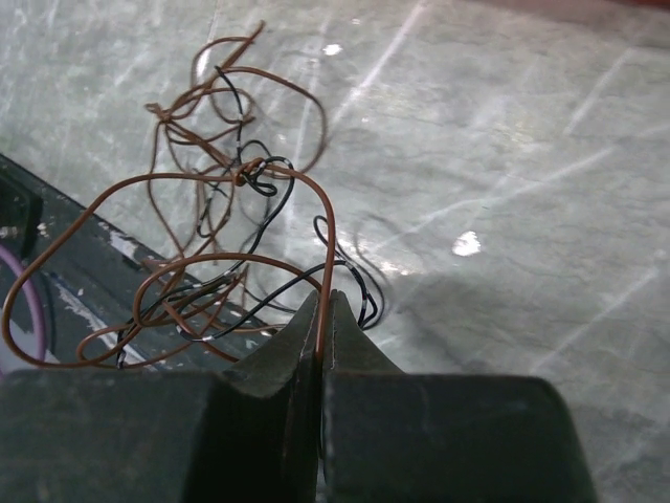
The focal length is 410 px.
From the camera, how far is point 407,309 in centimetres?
16.8

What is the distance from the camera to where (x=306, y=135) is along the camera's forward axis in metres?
0.19

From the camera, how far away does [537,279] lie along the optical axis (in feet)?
0.47

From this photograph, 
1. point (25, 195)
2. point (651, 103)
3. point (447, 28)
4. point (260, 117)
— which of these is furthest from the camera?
point (25, 195)

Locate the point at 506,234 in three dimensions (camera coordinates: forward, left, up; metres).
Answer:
(0.148, -0.059, 0.005)

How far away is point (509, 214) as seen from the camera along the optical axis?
14.7 centimetres

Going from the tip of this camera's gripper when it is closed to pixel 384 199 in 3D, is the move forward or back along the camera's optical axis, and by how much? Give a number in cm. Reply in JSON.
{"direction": "forward", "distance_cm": 2.4}

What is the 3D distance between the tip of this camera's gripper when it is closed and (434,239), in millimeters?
49

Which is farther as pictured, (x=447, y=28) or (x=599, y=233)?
(x=447, y=28)

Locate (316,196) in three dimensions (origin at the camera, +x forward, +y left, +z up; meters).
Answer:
(0.191, 0.012, 0.025)

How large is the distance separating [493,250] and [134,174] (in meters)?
0.23

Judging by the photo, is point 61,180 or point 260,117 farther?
point 61,180

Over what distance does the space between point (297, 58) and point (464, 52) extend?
8.1 centimetres

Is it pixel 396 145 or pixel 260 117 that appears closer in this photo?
pixel 396 145

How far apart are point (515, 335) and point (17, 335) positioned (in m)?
0.40

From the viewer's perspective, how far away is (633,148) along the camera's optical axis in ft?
0.42

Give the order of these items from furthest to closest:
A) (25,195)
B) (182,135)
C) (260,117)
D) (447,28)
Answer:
(25,195), (182,135), (260,117), (447,28)

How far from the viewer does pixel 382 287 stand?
0.571 feet

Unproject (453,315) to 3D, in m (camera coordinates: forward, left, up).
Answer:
(0.158, -0.043, -0.026)

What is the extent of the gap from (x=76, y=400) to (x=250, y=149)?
19.3 cm

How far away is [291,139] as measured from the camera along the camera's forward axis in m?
0.20

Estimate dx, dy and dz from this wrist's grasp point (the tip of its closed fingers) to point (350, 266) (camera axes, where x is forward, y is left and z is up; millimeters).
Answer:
(31, -9, 11)

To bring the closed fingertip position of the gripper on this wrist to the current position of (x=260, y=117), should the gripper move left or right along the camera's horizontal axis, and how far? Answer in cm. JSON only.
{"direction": "left", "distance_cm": 3.7}

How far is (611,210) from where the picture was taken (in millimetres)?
131

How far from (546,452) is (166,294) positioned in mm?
226

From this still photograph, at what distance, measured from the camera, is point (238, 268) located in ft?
0.71

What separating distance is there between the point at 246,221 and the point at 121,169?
121 millimetres
